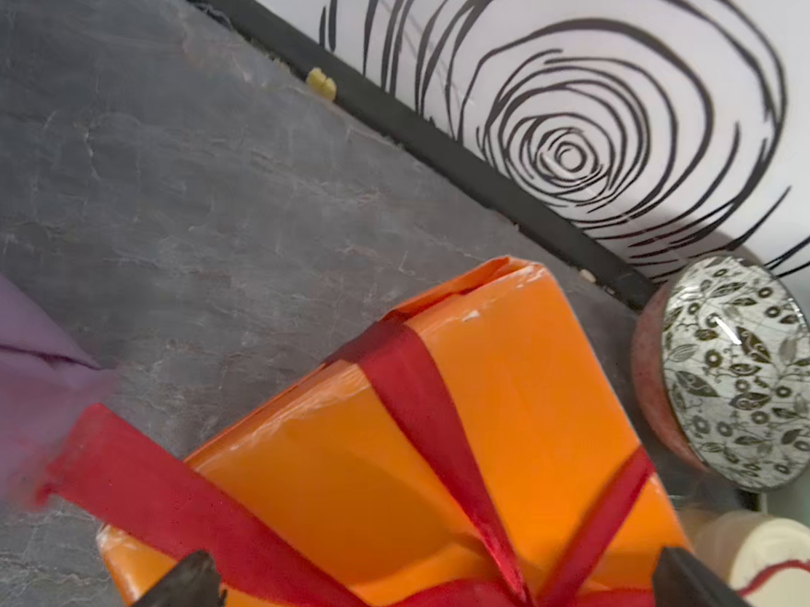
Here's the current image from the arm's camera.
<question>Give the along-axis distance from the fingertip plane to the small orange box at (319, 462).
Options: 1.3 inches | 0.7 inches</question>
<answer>1.3 inches</answer>
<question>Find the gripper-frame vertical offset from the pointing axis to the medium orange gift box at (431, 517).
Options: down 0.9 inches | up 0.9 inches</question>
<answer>down 0.9 inches</answer>
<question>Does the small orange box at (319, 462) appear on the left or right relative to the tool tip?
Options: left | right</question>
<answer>left</answer>
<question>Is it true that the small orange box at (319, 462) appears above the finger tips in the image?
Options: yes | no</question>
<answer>yes</answer>
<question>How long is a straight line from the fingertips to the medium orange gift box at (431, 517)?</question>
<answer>1.5 inches</answer>
